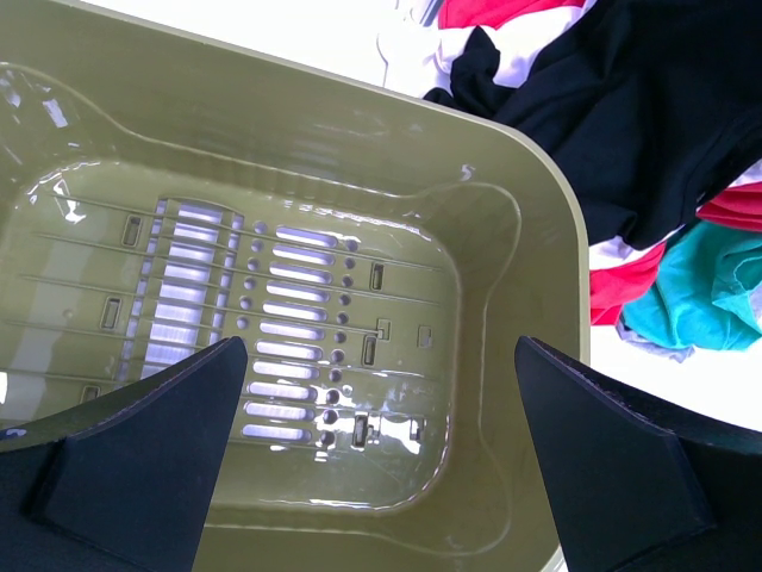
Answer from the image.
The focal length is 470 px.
**Which image direction, left or right, takes a centred tool away from the adjacent green garment at [699, 304]?**
left

**Which of the image's two halves, right or left, should you print if you want the part of the black fabric garment at [641, 100] in the print?**
right

**After spinning the image half a turn, is the adjacent green garment at [699, 304] on the left-hand side?**
yes

